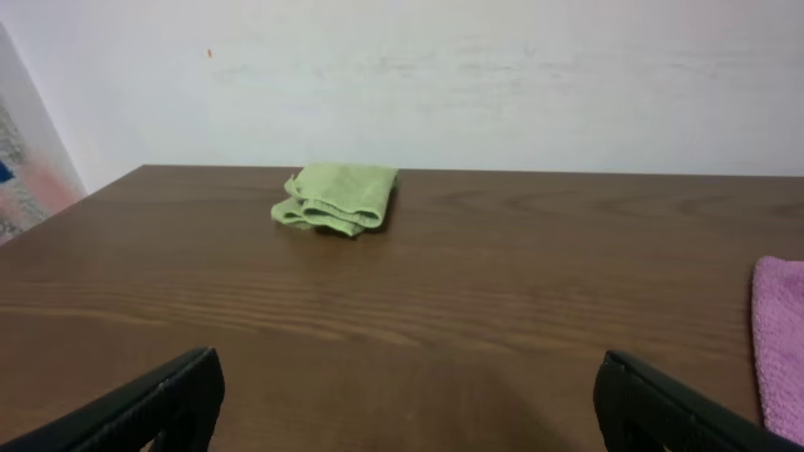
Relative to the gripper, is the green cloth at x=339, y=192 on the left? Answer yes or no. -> yes
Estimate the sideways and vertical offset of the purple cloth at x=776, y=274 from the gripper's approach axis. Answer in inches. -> right by 13.6 inches and down by 5.2 inches
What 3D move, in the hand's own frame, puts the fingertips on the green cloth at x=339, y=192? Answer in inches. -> left by 3.0 inches, down by 4.1 inches and forward by 14.9 inches
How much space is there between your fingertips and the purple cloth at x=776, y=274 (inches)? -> 17.6 inches
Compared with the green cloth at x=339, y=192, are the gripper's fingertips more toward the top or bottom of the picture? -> bottom
